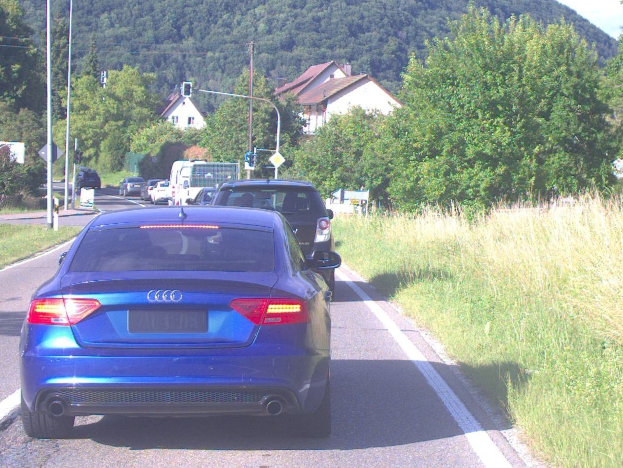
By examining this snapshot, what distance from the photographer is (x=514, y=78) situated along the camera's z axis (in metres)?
47.3

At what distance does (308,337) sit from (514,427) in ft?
7.35

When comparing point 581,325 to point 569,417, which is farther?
point 581,325

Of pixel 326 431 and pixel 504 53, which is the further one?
pixel 504 53

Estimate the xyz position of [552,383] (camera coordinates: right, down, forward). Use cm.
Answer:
(167, 103, 1141)

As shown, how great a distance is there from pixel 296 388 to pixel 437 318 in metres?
9.50

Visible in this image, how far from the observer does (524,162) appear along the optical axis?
47.7m

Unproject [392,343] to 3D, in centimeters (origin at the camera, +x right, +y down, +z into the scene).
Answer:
(79, 106, 1608)

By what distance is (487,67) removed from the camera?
46658mm

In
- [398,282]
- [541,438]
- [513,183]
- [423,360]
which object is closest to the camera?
[541,438]

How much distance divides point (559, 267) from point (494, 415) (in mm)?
12673

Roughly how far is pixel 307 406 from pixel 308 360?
0.81ft

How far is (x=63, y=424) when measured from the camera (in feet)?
31.0

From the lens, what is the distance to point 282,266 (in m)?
9.10

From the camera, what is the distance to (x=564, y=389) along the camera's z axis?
1137 centimetres

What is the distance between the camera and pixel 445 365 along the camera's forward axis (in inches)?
552

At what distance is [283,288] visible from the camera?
8986 mm

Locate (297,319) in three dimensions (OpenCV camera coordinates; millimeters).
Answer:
(-74, 465, 8984)

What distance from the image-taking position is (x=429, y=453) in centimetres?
939

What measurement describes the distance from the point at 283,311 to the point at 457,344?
6887 mm

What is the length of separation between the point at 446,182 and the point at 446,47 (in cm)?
488

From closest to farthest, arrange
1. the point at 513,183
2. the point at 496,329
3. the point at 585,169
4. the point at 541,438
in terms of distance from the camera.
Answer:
the point at 541,438, the point at 496,329, the point at 513,183, the point at 585,169

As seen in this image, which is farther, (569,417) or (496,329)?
(496,329)
